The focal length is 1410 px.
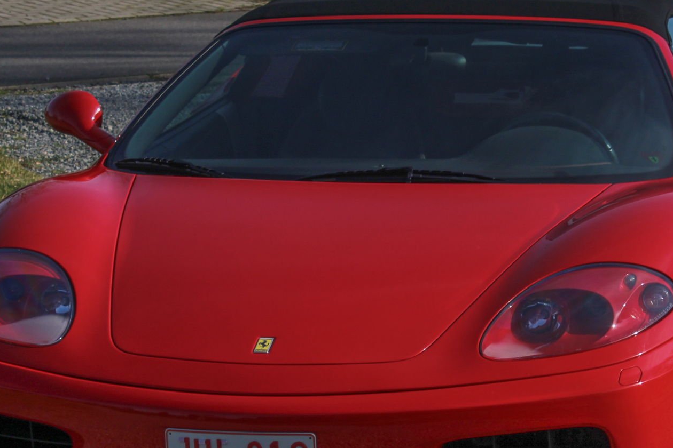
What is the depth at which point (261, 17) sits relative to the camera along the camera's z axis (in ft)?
15.0

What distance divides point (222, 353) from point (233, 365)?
0.05 metres

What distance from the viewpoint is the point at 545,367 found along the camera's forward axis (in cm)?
309

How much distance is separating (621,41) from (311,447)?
178 cm

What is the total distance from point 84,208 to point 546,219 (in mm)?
1220

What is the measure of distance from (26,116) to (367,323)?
633cm

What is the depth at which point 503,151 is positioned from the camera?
3.95 meters

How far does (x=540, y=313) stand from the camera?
3200 millimetres

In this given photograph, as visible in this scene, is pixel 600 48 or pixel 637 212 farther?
pixel 600 48

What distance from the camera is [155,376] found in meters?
3.18

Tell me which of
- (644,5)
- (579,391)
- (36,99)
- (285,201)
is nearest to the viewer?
(579,391)

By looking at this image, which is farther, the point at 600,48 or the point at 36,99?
the point at 36,99

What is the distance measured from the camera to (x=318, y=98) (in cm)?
422

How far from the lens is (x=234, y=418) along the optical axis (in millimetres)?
3077

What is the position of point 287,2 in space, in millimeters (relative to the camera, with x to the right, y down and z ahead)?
(-162, -731, 4695)

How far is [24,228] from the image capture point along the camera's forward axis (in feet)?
12.1

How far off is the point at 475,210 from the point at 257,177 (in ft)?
2.21

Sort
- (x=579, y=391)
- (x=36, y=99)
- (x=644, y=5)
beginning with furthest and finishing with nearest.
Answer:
(x=36, y=99) > (x=644, y=5) > (x=579, y=391)

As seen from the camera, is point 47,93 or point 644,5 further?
point 47,93

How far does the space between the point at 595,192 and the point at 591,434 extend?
2.67 feet

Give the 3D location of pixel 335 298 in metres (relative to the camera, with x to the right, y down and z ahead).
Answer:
(0.00, 0.17, 3.31)

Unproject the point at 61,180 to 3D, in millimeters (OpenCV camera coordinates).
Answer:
(-783, -125, 4078)

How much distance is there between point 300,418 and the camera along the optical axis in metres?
3.05
